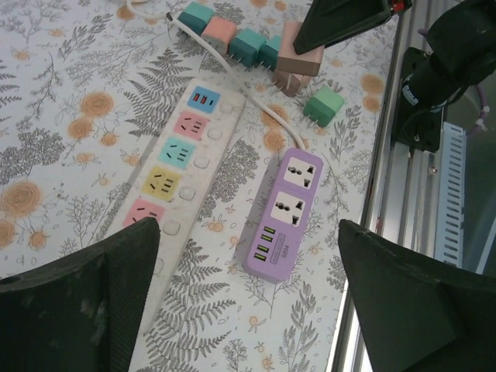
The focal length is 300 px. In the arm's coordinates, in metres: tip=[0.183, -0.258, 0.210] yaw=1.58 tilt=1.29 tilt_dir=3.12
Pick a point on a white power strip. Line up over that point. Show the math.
White power strip: at (169, 190)
Going straight down, the gripper lands at: (227, 277)
Offset right in the image ≈ -0.068 m
Offset up in the image ≈ 0.088 m
Image right, in the arm's axes = (cos(yaw), sin(yaw)) = (cos(1.58), sin(1.58)) = (-0.009, 1.000)
Image up, in the arm's axes = (-sin(yaw), cos(yaw)) = (-1.000, -0.009)
Move = offset right × image right + offset up × image up = -0.068 × (-0.009, 1.000) + 0.088 × (-1.000, -0.009) = (-0.087, -0.069) m
New position = tip + move = (0.183, -0.258) + (-0.087, -0.069) = (0.096, -0.327) m
Length of the move = √((-0.087)² + (-0.069)²) = 0.111 m
Lined up before moving (within 0.02 m)? 0.111 ≥ 0.02, so no
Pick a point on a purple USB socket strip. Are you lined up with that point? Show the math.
Purple USB socket strip: at (271, 257)
Going straight down, the gripper lands at: (227, 277)
Offset right in the image ≈ 0.045 m
Offset up in the image ≈ 0.019 m
Image right, in the arm's axes = (cos(yaw), sin(yaw)) = (cos(1.58), sin(1.58)) = (-0.009, 1.000)
Image up, in the arm's axes = (-sin(yaw), cos(yaw)) = (-1.000, -0.009)
Move = offset right × image right + offset up × image up = 0.045 × (-0.009, 1.000) + 0.019 × (-1.000, -0.009) = (-0.019, 0.045) m
New position = tip + move = (0.183, -0.258) + (-0.019, 0.045) = (0.164, -0.213) m
Length of the move = √((-0.019)² + 0.045²) = 0.049 m
Lined up (within 0.02 m)? 0.049 ≥ 0.02, so no
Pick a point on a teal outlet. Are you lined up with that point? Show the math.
Teal outlet: at (176, 153)
Going straight down, the gripper lands at: (227, 277)
Offset right in the image ≈ -0.066 m
Offset up in the image ≈ 0.135 m
Image right, in the arm's axes = (cos(yaw), sin(yaw)) = (cos(1.58), sin(1.58)) = (-0.009, 1.000)
Image up, in the arm's axes = (-sin(yaw), cos(yaw)) = (-1.000, -0.009)
Move = offset right × image right + offset up × image up = -0.066 × (-0.009, 1.000) + 0.135 × (-1.000, -0.009) = (-0.134, -0.067) m
New position = tip + move = (0.183, -0.258) + (-0.134, -0.067) = (0.049, -0.325) m
Length of the move = √((-0.134)² + (-0.067)²) = 0.150 m
Lined up (within 0.02 m)? 0.150 ≥ 0.02, so no
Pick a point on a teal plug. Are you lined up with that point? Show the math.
Teal plug: at (326, 102)
Going straight down, the gripper lands at: (227, 277)
Offset right in the image ≈ 0.128 m
Offset up in the image ≈ 0.233 m
Image right, in the arm's axes = (cos(yaw), sin(yaw)) = (cos(1.58), sin(1.58)) = (-0.009, 1.000)
Image up, in the arm's axes = (-sin(yaw), cos(yaw)) = (-1.000, -0.009)
Move = offset right × image right + offset up × image up = 0.128 × (-0.009, 1.000) + 0.233 × (-1.000, -0.009) = (-0.234, 0.126) m
New position = tip + move = (0.183, -0.258) + (-0.234, 0.126) = (-0.051, -0.132) m
Length of the move = √((-0.234)² + 0.126²) = 0.266 m
Lined up (within 0.02 m)? 0.266 ≥ 0.02, so no
